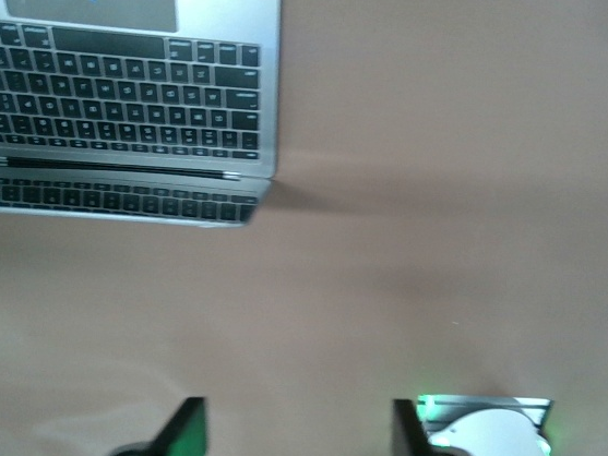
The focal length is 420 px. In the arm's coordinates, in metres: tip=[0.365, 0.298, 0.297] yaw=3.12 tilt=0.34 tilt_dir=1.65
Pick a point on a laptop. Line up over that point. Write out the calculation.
Laptop: pixel (127, 108)
Where the gripper would land: (305, 191)
Gap right in the image ≈ -0.159 m
Gap up in the image ≈ 0.086 m
Image right, in the arm's axes = (cos(yaw), sin(yaw)) = (cos(3.12), sin(3.12)) = (-1.000, 0.022)
Image up, in the arm's axes = (-sin(yaw), cos(yaw)) = (-0.022, -1.000)
Move = gap right × image right + gap up × image up = -0.159 × (-1.000, 0.022) + 0.086 × (-0.022, -1.000) = (0.157, -0.089) m
Goal = tip + move = (0.365, 0.298) + (0.157, -0.089) = (0.522, 0.209) m
Distance to move = √(0.157² + (-0.089)²) = 0.180 m
Already lined up (within 0.02 m)? 0.180 ≥ 0.02, so no
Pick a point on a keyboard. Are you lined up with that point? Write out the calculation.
Keyboard: pixel (57, 86)
Where the gripper would land: (305, 191)
Gap right in the image ≈ -0.216 m
Gap up in the image ≈ 0.104 m
Image right, in the arm's axes = (cos(yaw), sin(yaw)) = (cos(3.12), sin(3.12)) = (-1.000, 0.022)
Image up, in the arm's axes = (-sin(yaw), cos(yaw)) = (-0.022, -1.000)
Move = gap right × image right + gap up × image up = -0.216 × (-1.000, 0.022) + 0.104 × (-0.022, -1.000) = (0.214, -0.109) m
Goal = tip + move = (0.365, 0.298) + (0.214, -0.109) = (0.579, 0.189) m
Distance to move = √(0.214² + (-0.109)²) = 0.240 m
Lined up (within 0.02 m)? 0.240 ≥ 0.02, so no
